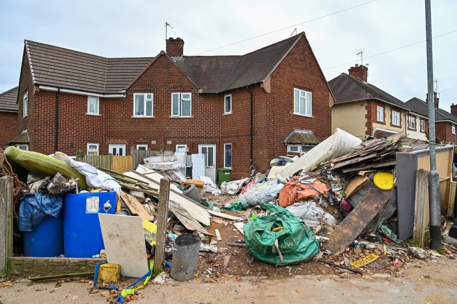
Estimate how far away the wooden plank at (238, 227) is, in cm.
678.5
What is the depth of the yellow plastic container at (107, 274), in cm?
409.0
